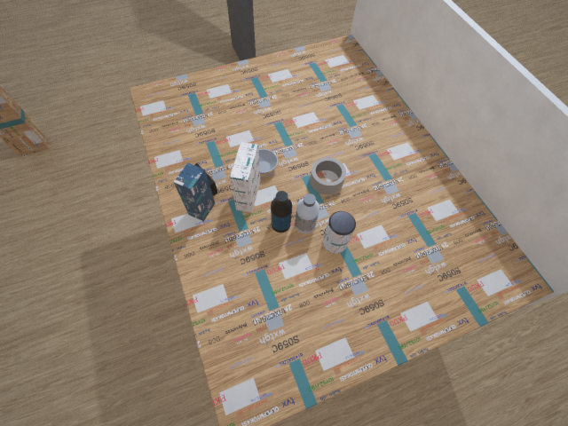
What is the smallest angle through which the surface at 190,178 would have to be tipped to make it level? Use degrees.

around 1 deg

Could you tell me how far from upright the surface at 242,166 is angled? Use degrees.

around 90 deg

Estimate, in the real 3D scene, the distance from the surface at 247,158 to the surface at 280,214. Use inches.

around 6.4 inches

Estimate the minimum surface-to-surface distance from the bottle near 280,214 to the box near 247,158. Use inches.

around 2.4 inches

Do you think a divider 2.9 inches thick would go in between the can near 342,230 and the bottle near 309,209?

no

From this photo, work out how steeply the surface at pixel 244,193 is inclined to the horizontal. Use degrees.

around 90 deg

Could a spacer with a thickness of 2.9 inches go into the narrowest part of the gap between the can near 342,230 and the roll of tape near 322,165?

yes

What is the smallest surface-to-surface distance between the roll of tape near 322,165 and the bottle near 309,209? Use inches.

around 3.3 inches

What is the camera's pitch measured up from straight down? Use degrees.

around 29 deg

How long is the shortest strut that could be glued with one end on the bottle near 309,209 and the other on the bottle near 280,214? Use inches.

around 0.4 inches

